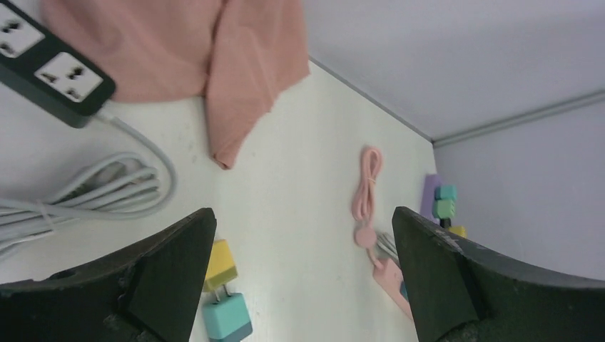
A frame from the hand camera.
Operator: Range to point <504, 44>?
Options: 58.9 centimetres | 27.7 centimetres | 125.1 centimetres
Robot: 58.9 centimetres
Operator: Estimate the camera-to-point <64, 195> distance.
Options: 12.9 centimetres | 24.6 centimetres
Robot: 24.6 centimetres
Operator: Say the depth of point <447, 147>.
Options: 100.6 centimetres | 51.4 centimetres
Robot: 100.6 centimetres
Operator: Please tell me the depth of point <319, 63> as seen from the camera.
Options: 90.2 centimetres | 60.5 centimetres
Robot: 60.5 centimetres
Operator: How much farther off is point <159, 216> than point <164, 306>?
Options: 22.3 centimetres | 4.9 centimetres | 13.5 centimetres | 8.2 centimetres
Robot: 22.3 centimetres
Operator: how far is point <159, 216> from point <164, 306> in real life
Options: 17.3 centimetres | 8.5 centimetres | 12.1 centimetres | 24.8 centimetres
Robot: 24.8 centimetres
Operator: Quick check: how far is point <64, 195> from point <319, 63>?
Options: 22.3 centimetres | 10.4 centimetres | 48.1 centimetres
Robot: 48.1 centimetres
